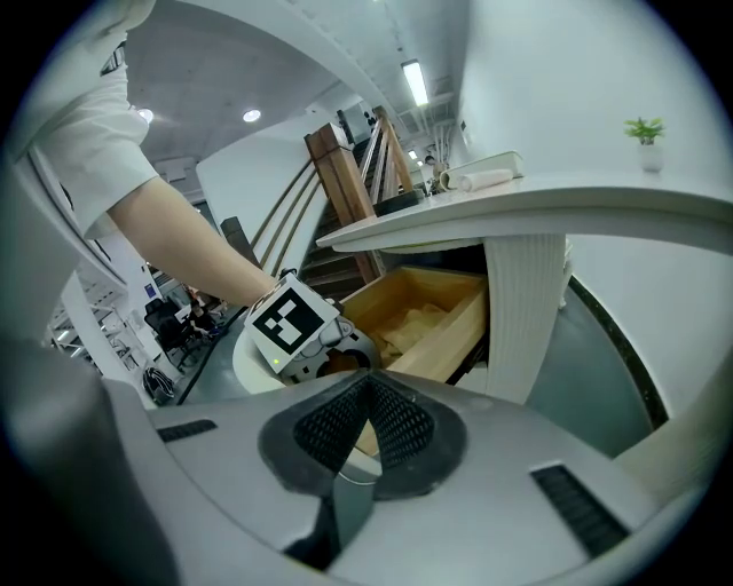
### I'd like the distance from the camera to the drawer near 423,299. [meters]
0.394 m

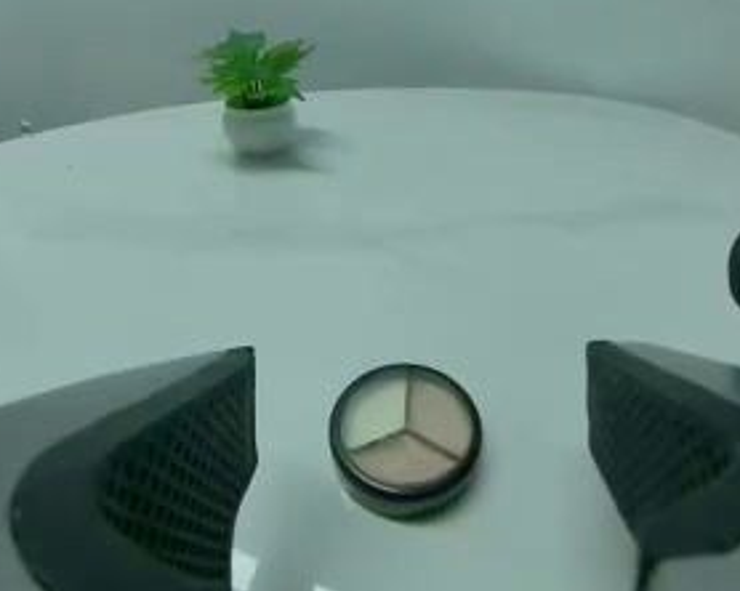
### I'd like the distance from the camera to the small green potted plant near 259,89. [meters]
0.284 m

